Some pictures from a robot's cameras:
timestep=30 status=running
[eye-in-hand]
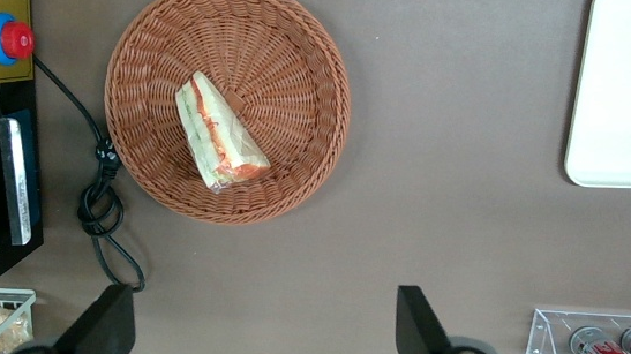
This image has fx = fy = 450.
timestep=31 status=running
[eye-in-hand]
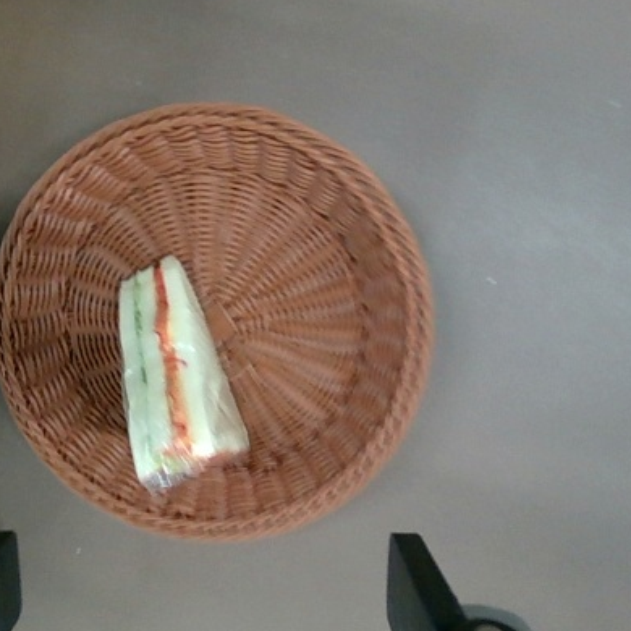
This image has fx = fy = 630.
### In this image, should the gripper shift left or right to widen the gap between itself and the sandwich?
right

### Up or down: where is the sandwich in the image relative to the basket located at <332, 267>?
down

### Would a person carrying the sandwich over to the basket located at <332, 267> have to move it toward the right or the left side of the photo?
right

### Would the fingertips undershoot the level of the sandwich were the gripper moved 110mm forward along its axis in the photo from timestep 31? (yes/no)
yes

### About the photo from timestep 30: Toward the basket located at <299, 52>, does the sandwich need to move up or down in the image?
up

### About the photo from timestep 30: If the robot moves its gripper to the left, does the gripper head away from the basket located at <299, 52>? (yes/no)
yes

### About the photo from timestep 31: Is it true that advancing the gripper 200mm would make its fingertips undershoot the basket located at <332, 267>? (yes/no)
yes

